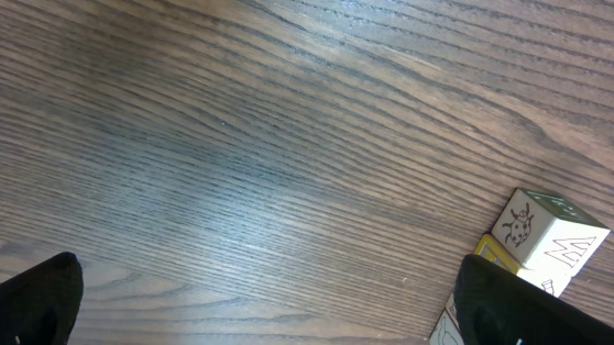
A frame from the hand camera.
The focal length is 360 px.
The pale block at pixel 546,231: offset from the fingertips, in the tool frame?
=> right 136 mm, down 38 mm, forward 63 mm
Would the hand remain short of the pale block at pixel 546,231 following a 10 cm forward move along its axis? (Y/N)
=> N
